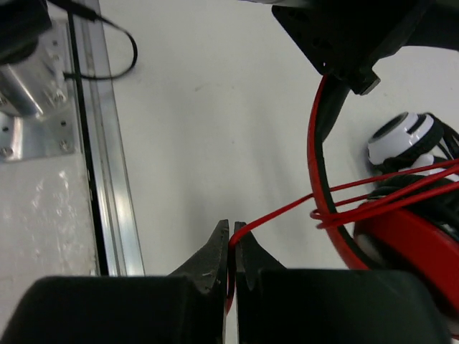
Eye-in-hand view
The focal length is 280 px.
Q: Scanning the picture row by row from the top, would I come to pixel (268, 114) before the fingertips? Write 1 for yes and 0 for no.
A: 1.
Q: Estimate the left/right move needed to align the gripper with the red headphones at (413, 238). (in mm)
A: About 93 millimeters right.
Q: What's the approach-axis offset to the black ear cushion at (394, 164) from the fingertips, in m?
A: That'd be 0.178 meters.
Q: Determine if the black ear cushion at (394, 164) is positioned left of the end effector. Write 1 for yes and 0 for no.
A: 0
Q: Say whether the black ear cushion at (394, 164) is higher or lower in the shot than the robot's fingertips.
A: The black ear cushion at (394, 164) is higher in the shot.
